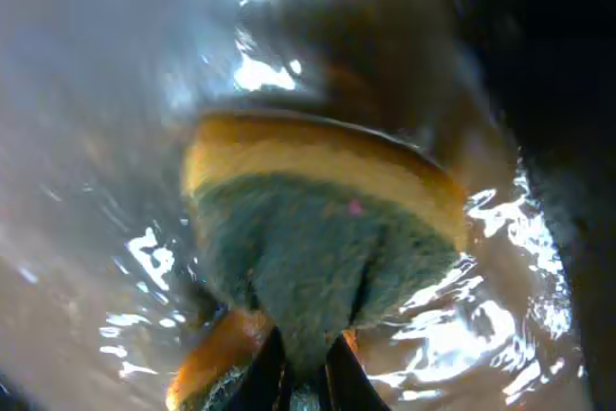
> The sponge at (x=318, y=241): which way does the black tray at (x=598, y=171) have to move to get there, right or left?
left
> Vertical direction only, in the image: which way is the sponge at (x=318, y=241) from the black tray at (x=598, y=171), up or down?
down
